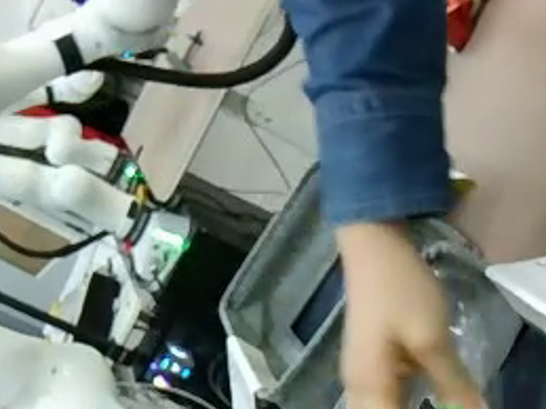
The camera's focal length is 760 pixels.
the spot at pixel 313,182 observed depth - 89.7 centimetres
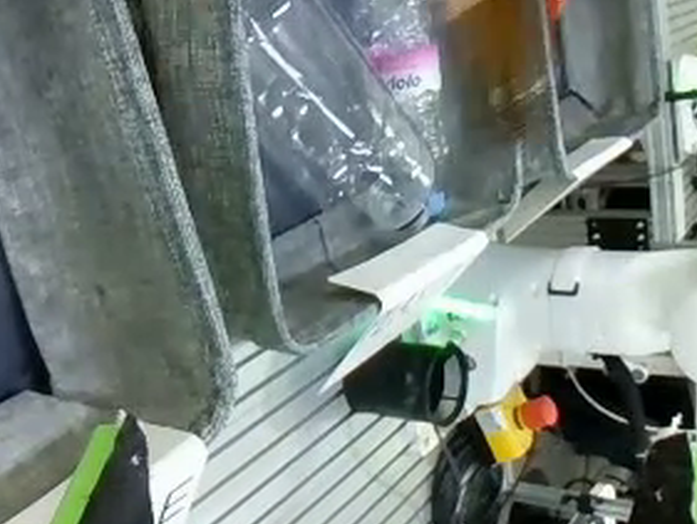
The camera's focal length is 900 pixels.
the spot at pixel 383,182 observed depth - 59.2 centimetres
